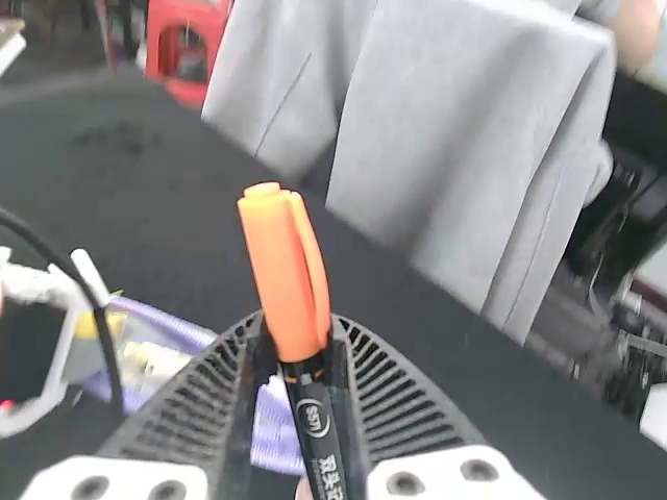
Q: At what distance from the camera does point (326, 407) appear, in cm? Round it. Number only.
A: 13
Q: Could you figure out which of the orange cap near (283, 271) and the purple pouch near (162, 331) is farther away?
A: purple pouch
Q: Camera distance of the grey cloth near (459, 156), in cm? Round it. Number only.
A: 62
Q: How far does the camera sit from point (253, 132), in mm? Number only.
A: 730
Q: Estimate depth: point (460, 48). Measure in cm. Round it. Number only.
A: 55
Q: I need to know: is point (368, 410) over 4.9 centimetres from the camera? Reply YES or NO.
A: YES
